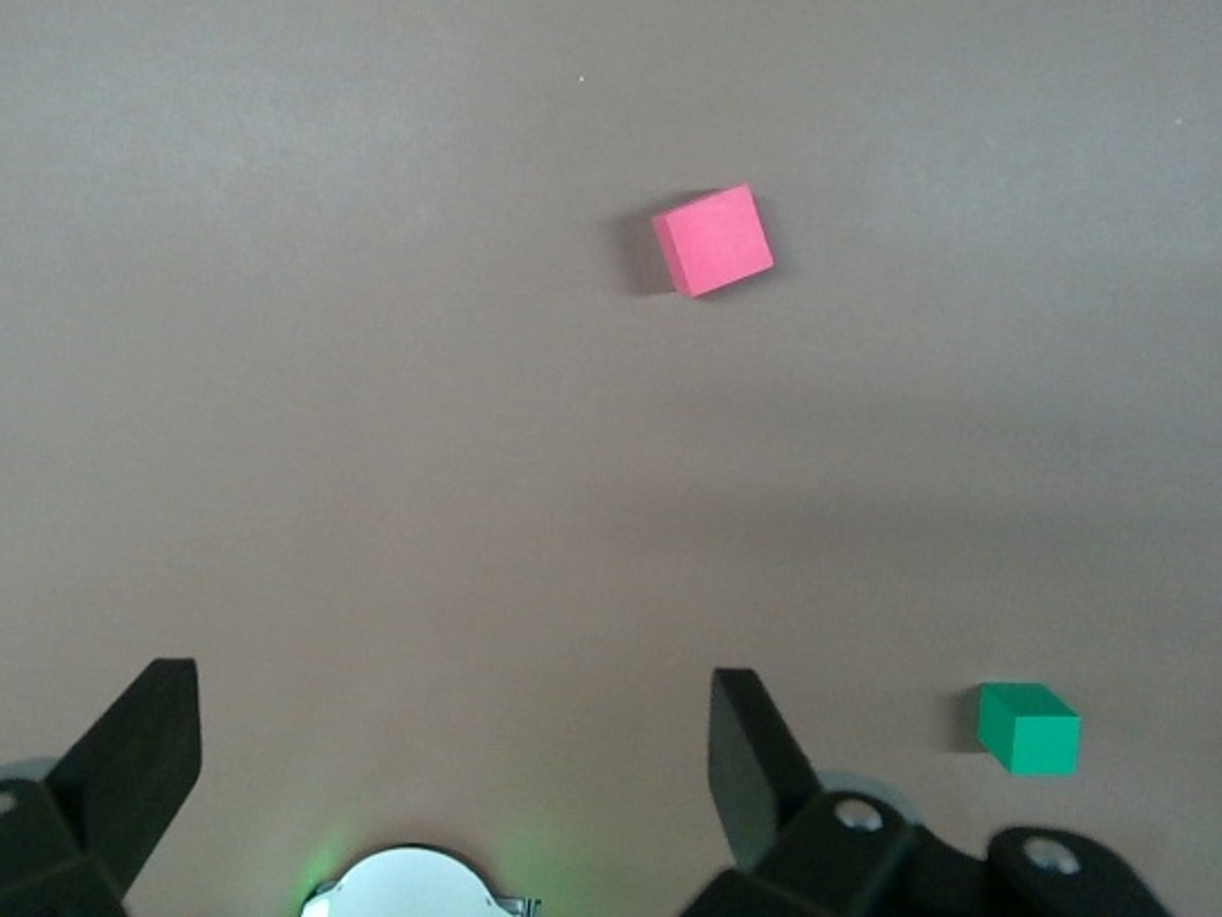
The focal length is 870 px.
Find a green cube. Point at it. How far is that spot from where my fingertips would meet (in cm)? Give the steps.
Where the fingertips would meet: pixel (455, 716), depth ≈ 16.4 cm
Green cube: pixel (1029, 727), depth ≈ 65.7 cm
Forward = object depth - fingertip depth = 65.7 - 16.4 = 49.3 cm
Right of the fingertips ≈ 40.6 cm
Down from the fingertips ≈ 19.7 cm
Total distance = sqrt(forward^2 + right^2 + down^2) = sqrt(49.3^2 + 40.6^2 + 19.7^2) = 66.8 cm
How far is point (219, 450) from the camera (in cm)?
67.8
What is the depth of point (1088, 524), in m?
0.68
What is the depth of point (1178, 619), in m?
0.69
